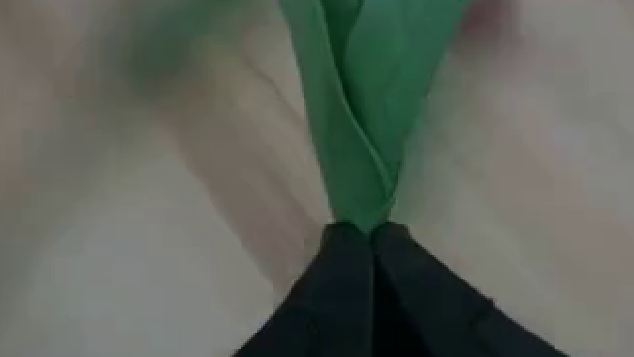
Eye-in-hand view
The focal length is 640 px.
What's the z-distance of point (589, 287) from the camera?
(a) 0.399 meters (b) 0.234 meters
b
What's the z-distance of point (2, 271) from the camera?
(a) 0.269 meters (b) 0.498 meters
a
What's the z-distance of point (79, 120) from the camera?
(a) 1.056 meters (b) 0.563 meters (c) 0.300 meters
c
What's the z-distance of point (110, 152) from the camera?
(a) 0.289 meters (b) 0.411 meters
a
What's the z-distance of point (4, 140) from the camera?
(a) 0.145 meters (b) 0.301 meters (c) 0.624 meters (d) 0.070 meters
b
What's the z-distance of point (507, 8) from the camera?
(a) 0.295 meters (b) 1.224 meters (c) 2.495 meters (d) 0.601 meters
a
